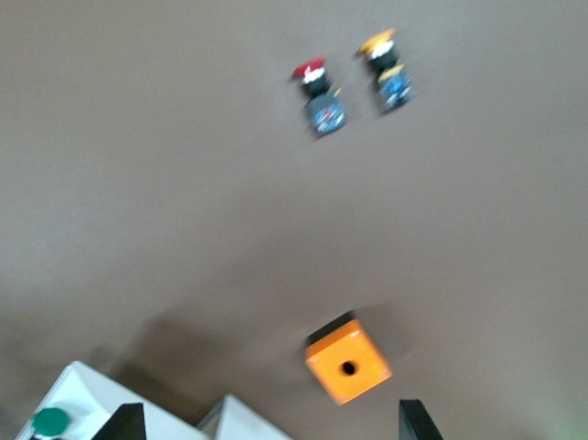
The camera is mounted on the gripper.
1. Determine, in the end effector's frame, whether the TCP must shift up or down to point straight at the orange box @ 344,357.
down
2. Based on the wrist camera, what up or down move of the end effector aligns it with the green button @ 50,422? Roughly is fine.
159 mm down
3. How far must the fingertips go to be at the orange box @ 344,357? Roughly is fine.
375 mm
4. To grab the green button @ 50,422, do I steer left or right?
left
